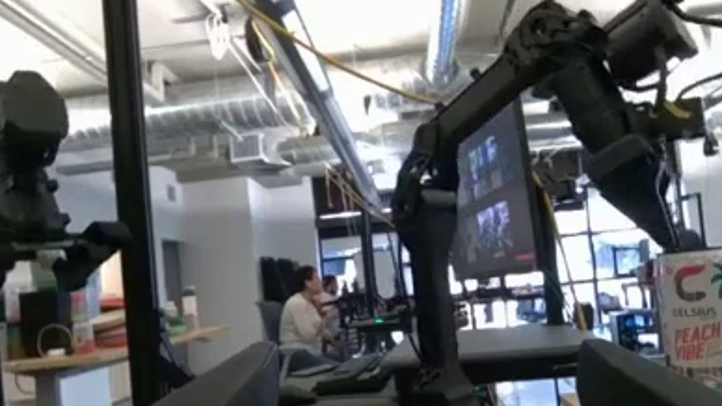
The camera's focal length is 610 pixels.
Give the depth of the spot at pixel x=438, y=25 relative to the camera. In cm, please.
372.7

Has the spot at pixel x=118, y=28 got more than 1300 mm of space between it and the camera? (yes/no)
No.

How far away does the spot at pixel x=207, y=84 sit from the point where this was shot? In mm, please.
4913

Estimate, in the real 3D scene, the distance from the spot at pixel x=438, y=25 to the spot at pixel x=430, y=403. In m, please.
3.307

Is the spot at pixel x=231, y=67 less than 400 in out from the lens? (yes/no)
Yes.

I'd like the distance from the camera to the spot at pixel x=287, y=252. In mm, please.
5659

